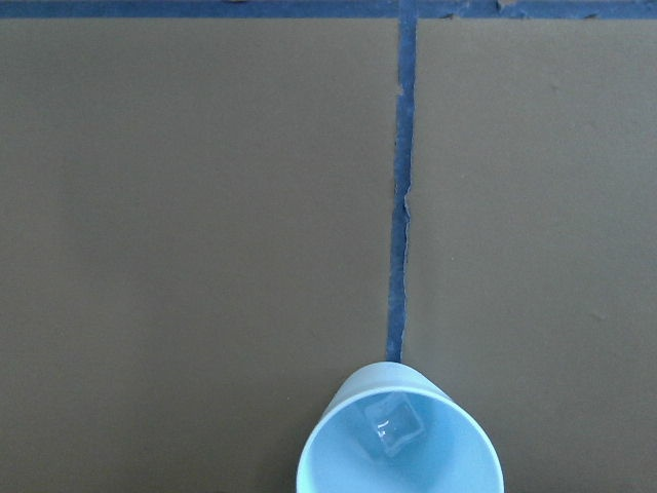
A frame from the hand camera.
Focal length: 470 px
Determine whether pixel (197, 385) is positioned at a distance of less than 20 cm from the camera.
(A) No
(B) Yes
A
